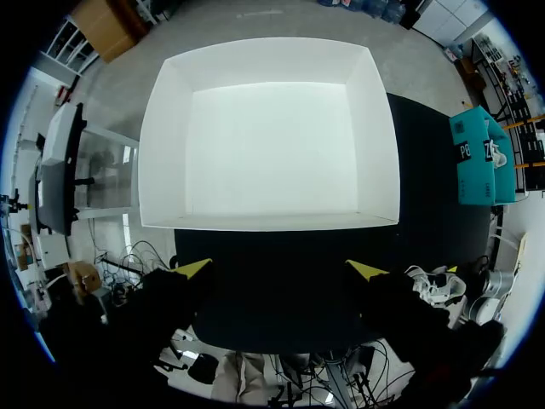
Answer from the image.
The vector from the spot at pixel <133, 149> to the white box at <162, 153> has a length of 1419 millimeters.
The white box at <162, 153> appears at a camera distance of 262 millimeters.
In camera coordinates, the spot at pixel <169, 126> has a depth of 278 millimeters.
The spot at pixel <133, 149> sits 1137 millimeters from the camera.
As far as I can tell, the spot at pixel <280, 212> is 348 millimeters from the camera.
Of the spot at pixel <391, 139> and the spot at pixel <324, 238>, nearest the camera position is the spot at pixel <391, 139>.
The real-world distance between the spot at pixel <169, 126> and the spot at pixel <367, 178> is approximately 387 millimeters.
